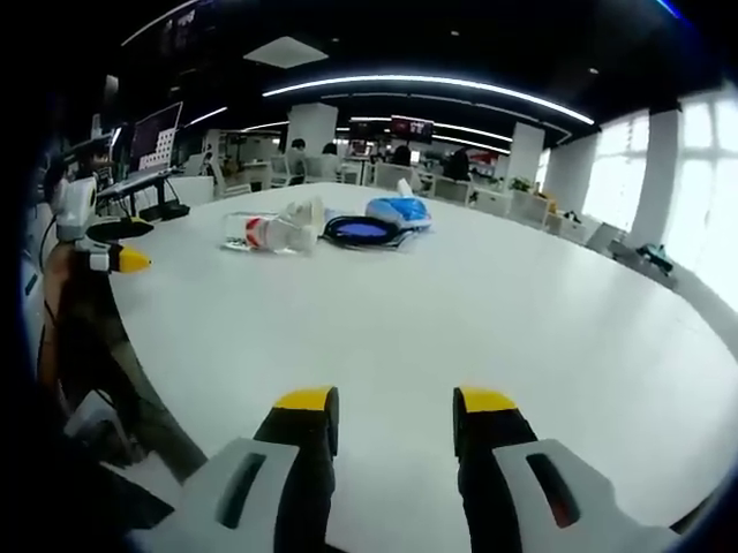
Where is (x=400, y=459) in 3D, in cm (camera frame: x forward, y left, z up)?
(12.4, -0.7, -11.2)

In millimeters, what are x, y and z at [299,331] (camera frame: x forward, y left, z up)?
(217, 85, -48)

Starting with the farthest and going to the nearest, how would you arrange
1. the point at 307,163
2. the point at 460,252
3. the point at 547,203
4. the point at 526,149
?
1. the point at 526,149
2. the point at 307,163
3. the point at 547,203
4. the point at 460,252

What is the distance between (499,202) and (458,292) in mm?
3061

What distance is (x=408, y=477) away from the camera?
113mm

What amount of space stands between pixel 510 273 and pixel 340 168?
3.892m

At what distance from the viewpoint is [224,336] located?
0.616 ft

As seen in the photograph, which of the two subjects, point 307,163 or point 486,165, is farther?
point 486,165

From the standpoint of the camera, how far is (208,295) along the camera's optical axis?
0.235m

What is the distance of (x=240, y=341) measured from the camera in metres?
0.189

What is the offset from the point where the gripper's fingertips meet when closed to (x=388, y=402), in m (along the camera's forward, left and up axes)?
(0.037, 0.012, -0.034)

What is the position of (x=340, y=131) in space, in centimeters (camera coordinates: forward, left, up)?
(475.3, 110.9, 339.8)

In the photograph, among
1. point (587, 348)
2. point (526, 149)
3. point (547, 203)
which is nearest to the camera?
point (587, 348)

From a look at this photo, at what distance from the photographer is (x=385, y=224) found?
489mm

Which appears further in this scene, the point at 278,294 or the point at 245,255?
the point at 245,255

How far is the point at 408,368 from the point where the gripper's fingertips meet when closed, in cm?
7.4

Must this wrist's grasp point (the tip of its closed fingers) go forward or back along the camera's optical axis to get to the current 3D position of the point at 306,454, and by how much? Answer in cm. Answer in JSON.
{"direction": "back", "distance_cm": 6.8}

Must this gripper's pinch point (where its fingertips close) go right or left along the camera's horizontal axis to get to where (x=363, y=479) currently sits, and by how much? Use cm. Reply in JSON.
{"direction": "left", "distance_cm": 2.6}

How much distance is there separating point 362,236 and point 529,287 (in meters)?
0.310

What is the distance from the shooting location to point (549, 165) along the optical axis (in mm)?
4513

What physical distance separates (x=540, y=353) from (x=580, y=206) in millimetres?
4837

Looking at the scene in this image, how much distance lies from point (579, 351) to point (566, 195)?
532.9 centimetres

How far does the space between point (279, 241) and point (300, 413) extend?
33.0cm

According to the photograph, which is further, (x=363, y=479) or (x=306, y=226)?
(x=306, y=226)

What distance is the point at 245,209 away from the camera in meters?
0.590

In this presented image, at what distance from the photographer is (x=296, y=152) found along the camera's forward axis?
337.4 cm

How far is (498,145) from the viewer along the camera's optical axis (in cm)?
458.6
